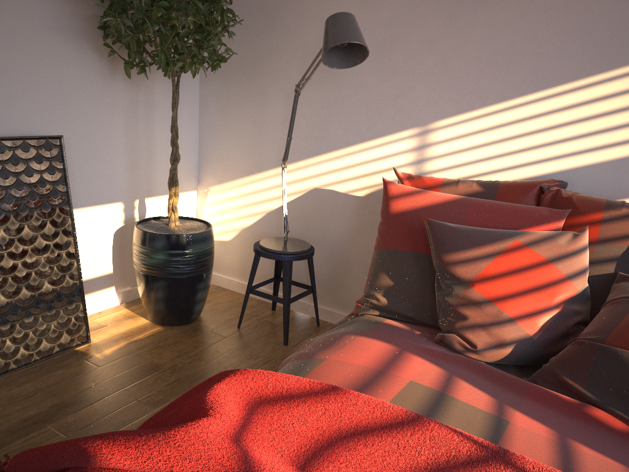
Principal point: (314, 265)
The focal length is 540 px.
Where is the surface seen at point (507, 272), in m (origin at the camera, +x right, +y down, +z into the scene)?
(0.66, 0.02, 1.86)

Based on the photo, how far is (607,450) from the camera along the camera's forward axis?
1.35 meters

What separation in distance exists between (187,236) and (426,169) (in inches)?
50.1

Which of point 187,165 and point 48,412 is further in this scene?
point 187,165

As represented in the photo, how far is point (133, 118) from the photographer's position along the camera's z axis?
303 centimetres

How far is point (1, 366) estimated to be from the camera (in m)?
2.40

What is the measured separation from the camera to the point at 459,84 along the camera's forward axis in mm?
2556

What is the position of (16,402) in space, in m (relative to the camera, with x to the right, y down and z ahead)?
(-1.21, 0.56, 2.22)

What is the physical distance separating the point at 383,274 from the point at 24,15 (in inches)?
76.8

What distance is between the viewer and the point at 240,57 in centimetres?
318

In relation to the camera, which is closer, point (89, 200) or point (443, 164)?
point (443, 164)

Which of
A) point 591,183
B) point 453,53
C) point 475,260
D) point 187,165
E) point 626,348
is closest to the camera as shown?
point 626,348

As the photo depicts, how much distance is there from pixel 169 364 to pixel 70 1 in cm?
179

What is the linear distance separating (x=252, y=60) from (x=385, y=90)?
2.85 ft

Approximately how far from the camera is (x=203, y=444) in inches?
43.1

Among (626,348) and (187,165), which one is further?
(187,165)

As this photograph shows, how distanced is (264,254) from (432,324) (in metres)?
1.11

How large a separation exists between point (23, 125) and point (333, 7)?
1.62 m

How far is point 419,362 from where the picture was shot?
1655 mm

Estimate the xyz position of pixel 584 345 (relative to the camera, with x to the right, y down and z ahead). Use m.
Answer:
(0.80, 0.23, 1.61)

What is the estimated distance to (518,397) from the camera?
5.11 ft

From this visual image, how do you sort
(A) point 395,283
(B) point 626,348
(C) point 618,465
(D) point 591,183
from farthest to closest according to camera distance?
(D) point 591,183
(A) point 395,283
(B) point 626,348
(C) point 618,465

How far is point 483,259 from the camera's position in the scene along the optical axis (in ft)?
6.20
